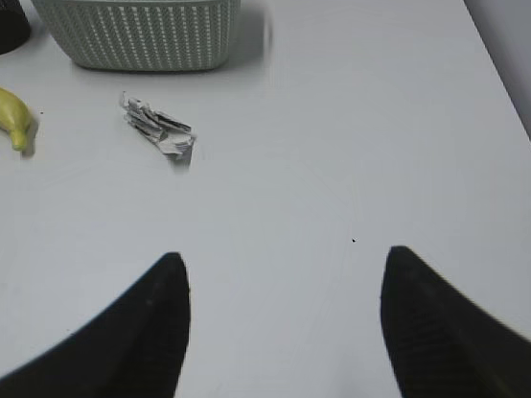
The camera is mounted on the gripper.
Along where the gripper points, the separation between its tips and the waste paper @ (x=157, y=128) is 12.7 inches.
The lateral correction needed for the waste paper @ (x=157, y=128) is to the left.
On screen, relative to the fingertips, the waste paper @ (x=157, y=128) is higher.
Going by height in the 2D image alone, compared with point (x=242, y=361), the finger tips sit higher.
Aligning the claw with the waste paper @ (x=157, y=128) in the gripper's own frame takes 4.5 inches to the left and 2.2 inches down.
